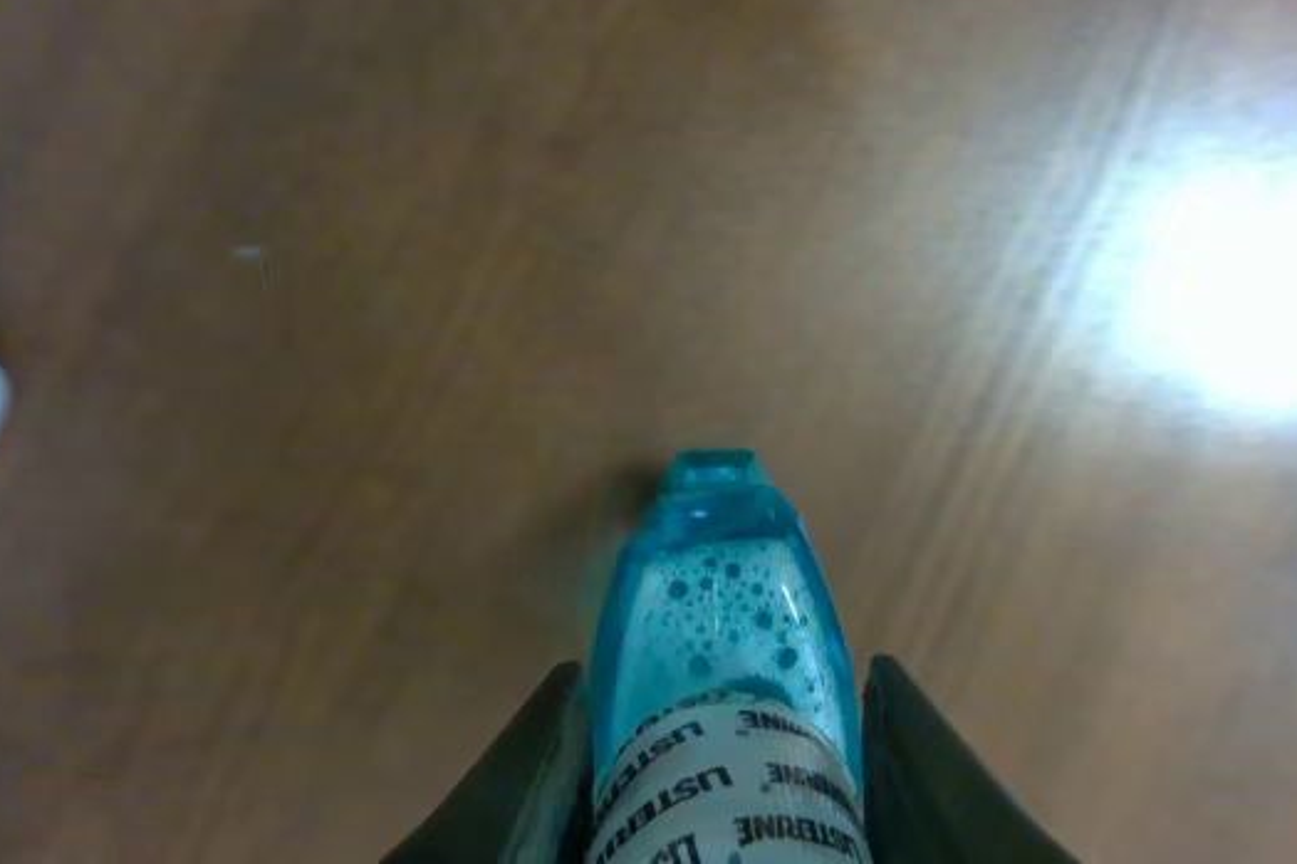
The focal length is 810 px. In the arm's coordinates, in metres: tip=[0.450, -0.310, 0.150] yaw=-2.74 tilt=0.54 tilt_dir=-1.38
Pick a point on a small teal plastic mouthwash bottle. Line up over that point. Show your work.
Small teal plastic mouthwash bottle: at (726, 781)
Where the gripper would land: (729, 704)
Offset right in the image ≈ -0.003 m
Offset up in the image ≈ -0.001 m
Image right, in the arm's axes = (cos(yaw), sin(yaw)) = (cos(-2.74), sin(-2.74)) = (-0.920, -0.391)
Image up, in the arm's axes = (-sin(yaw), cos(yaw)) = (0.391, -0.920)
Move = offset right × image right + offset up × image up = -0.003 × (-0.920, -0.391) + (-0.001) × (0.391, -0.920) = (0.002, 0.002) m
Goal = tip + move = (0.450, -0.310) + (0.002, 0.002) = (0.452, -0.308) m
Distance to move = √(0.002² + 0.002²) = 0.003 m
Lined up to begin with (within 0.02 m)? 0.003 < 0.02, so yes
